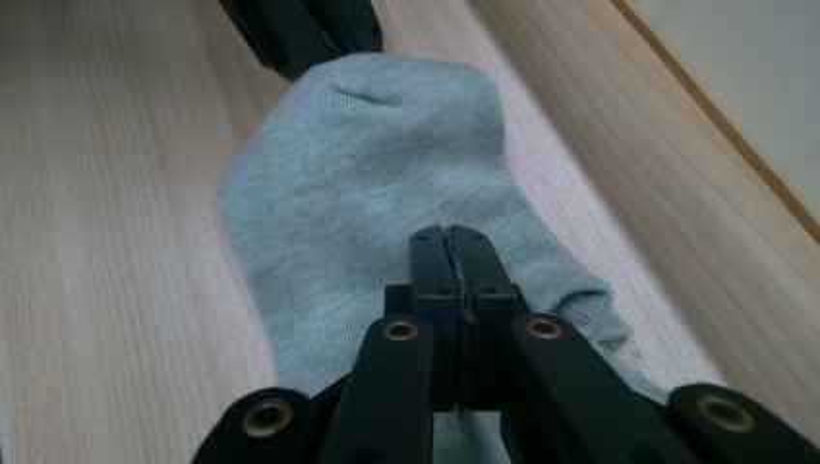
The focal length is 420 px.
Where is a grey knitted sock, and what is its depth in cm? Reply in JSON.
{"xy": [368, 163], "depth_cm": 10.2}
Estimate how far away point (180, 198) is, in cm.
12.9
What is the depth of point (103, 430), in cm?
10.8
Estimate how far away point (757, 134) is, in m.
0.113
